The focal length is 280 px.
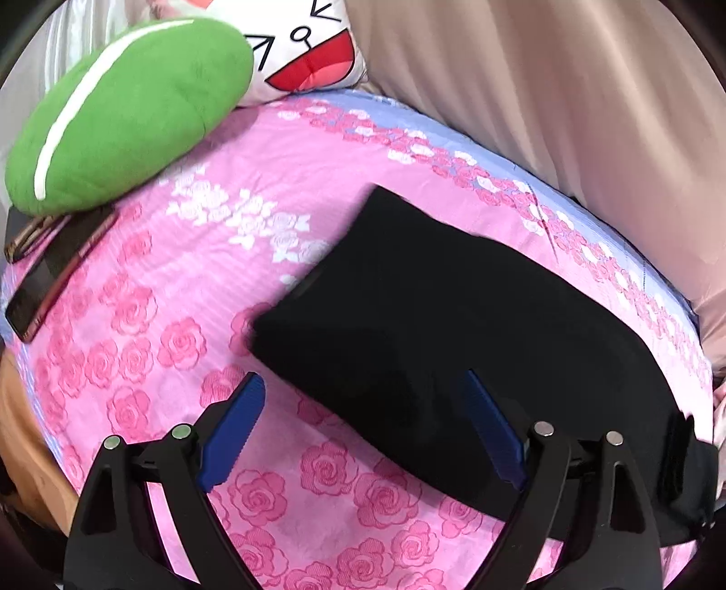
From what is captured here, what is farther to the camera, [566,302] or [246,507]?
[566,302]

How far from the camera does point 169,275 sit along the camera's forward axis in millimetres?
173

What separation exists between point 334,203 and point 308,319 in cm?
12.9

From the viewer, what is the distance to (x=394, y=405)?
153 millimetres

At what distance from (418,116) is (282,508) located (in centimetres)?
60.4

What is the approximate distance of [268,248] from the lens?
0.208m

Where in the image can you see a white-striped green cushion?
(132, 114)

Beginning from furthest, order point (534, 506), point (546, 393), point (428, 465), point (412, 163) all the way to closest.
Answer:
point (412, 163) → point (546, 393) → point (428, 465) → point (534, 506)

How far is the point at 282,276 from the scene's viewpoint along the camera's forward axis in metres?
0.196

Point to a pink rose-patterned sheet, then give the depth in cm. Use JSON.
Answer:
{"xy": [150, 345], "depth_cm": 14.1}

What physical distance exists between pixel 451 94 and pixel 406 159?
0.701 ft

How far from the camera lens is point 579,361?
0.630 feet

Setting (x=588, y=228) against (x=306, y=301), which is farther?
(x=588, y=228)

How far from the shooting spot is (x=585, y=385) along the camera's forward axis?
179 mm

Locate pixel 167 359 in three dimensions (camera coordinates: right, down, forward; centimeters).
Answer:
(-12.1, 3.9, 14.0)

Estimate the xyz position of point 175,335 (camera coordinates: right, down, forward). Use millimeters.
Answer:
(-120, 25, 151)

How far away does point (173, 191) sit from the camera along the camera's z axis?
225 mm

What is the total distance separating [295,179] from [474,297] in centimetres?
20.9

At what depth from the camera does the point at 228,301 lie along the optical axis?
0.573ft
